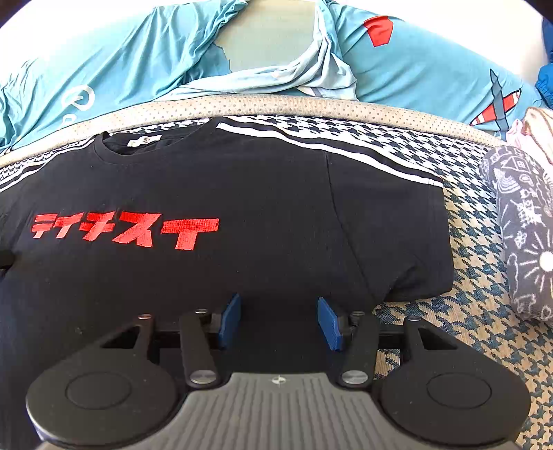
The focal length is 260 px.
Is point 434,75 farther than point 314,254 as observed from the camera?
Yes

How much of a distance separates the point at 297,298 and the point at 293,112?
0.252 meters

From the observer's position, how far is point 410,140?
0.976 feet

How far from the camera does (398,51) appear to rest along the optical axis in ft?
0.928

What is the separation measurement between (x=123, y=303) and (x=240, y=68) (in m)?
0.321

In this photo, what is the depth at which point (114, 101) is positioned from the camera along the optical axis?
0.293 metres

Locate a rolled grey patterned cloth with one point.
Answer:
(525, 225)

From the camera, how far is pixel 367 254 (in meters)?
0.176

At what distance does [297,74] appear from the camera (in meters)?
0.290

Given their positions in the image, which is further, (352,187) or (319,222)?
(352,187)

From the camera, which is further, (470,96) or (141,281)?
(470,96)

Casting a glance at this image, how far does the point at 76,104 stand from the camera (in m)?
0.278

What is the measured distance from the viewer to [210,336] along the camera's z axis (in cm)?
8.6

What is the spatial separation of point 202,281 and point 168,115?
0.252m

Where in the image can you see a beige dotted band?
[277,104]

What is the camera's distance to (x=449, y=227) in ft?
0.689

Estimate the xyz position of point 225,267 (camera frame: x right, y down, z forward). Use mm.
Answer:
(-36, 18, 172)

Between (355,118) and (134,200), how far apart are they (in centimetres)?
29.1

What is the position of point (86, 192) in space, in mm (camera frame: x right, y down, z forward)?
(-196, -49, 208)
